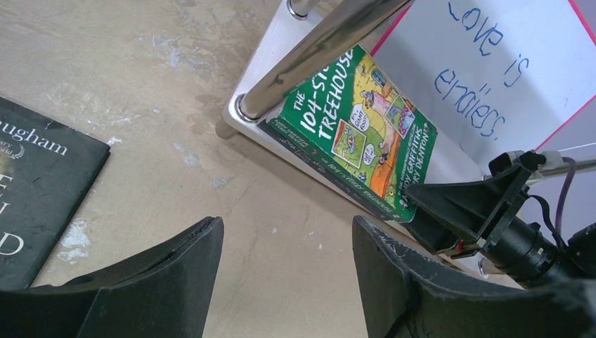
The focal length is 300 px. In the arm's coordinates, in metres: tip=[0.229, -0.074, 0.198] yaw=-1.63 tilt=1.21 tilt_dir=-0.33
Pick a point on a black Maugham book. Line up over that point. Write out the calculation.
Black Maugham book: pixel (53, 158)
Spot straight below the gripper: (182, 242)
Offset right in the image ~ -0.112 m
Offset up in the image ~ 0.059 m
Image right, in the arm's axes = (cos(yaw), sin(yaw)) = (cos(-1.63), sin(-1.63)) = (-0.059, -0.998)
Image up, in the arm's axes = (-sin(yaw), cos(yaw)) = (0.998, -0.059)
Move = offset right * image right + offset up * image up = -0.112 * (-0.059, -0.998) + 0.059 * (0.998, -0.059) = (0.065, 0.108) m
New position = tip + move = (0.229, -0.074) + (0.065, 0.108) = (0.294, 0.034) m
Length of the move = sqrt(0.065**2 + 0.108**2) = 0.126 m
Lined up before the move (within 0.02 m)? 0.126 >= 0.02, so no
